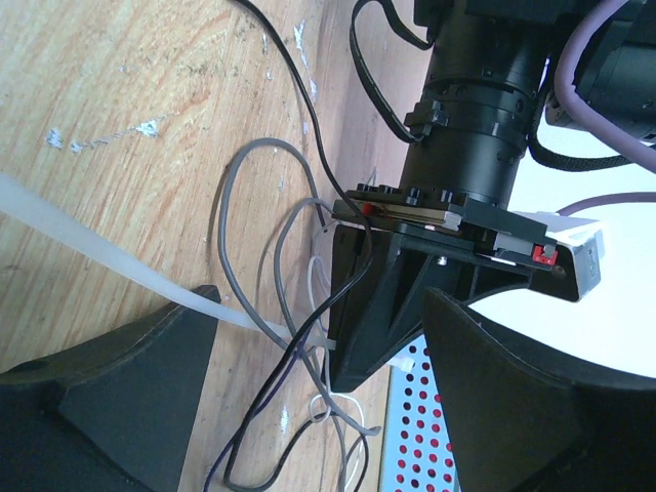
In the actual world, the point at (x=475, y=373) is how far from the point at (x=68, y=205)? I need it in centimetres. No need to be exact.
11

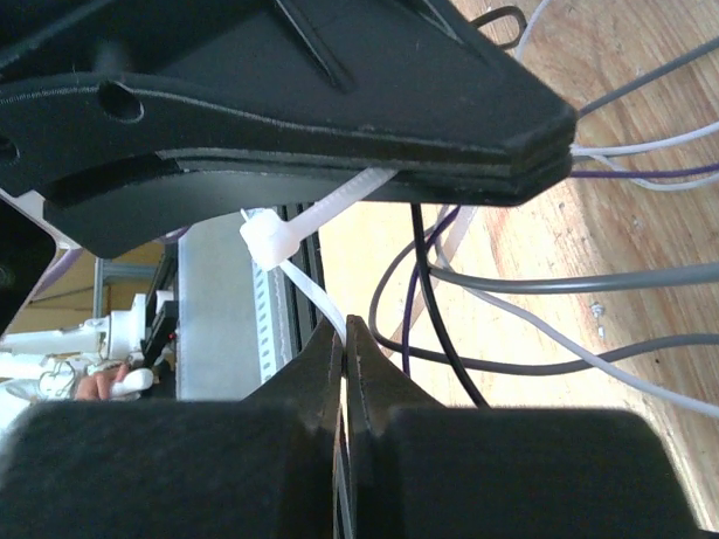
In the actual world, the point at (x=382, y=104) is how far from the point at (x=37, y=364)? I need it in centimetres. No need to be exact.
105

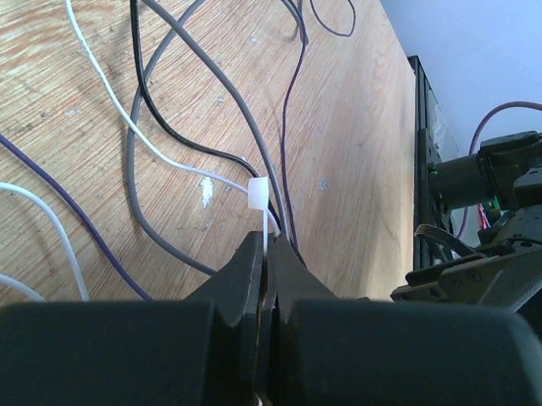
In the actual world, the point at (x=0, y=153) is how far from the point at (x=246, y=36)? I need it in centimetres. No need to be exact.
17

